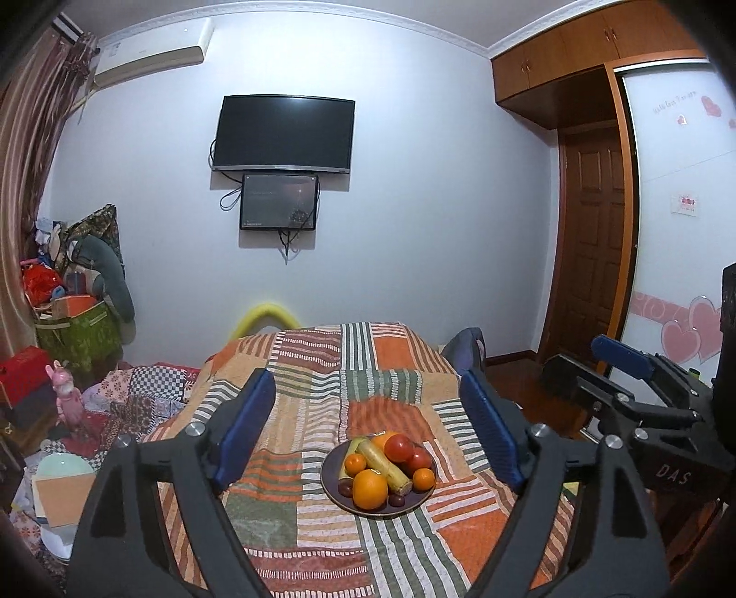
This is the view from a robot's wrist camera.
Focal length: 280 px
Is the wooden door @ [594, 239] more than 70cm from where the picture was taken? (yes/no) yes
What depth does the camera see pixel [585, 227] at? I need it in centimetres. 162.4
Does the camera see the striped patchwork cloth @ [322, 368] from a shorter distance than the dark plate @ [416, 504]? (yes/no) no
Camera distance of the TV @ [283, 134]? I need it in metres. 1.234
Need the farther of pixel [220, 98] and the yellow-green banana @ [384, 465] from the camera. pixel [220, 98]
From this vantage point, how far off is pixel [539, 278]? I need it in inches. 81.2
